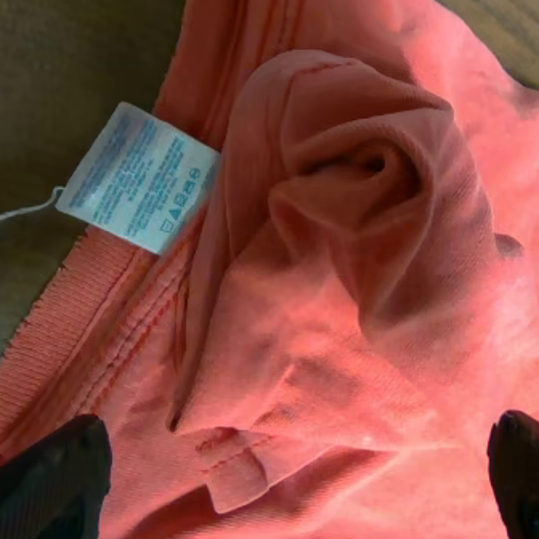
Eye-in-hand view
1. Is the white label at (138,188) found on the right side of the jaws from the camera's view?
no
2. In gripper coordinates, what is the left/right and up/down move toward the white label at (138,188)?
It's 4.1 cm left and 2.9 cm up in the gripper's frame.
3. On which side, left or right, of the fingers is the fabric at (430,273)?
Pretty sure it's right.
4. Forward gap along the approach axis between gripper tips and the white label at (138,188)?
5.8 cm forward.
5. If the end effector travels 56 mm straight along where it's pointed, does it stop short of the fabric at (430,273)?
no
